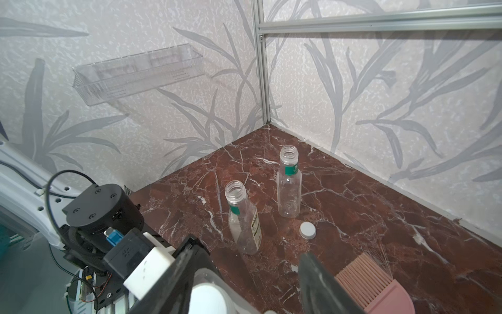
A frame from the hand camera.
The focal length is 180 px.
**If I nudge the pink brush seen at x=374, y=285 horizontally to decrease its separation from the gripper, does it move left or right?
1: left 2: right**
1

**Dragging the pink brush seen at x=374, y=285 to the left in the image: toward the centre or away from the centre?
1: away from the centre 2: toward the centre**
2

